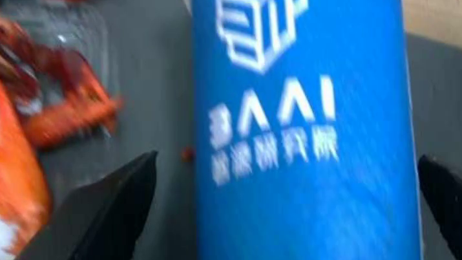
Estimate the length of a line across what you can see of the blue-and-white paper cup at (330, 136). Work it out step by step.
Real size ≈ 6.3 cm
Opposite edges: (196, 143), (412, 133)
Size in the image = sqrt((412 - 196)^2 + (143 - 133)^2) = 216 px
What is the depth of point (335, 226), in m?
0.073
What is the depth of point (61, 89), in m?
0.143
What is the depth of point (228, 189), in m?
0.083
